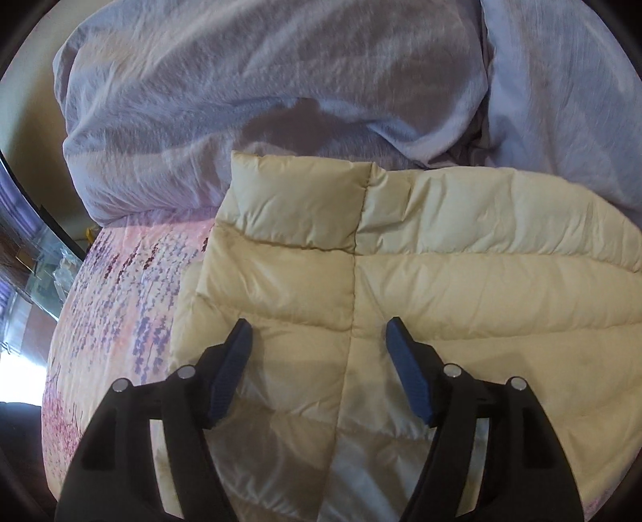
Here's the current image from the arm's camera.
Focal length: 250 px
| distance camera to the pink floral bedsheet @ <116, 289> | 21 cm |
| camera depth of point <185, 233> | 24 cm |
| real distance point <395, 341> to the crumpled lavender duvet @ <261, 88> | 18 cm |
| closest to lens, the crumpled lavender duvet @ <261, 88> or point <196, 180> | The crumpled lavender duvet @ <261, 88> |
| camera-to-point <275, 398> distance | 10 cm |
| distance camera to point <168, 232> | 25 cm |
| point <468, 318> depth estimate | 11 cm |
